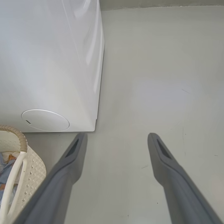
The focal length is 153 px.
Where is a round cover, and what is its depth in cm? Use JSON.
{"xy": [45, 120], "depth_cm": 34.7}
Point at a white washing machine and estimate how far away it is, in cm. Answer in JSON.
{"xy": [7, 62], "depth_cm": 21.6}
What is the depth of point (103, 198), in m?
0.317
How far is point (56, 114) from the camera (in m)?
0.328
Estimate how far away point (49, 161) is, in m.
0.367
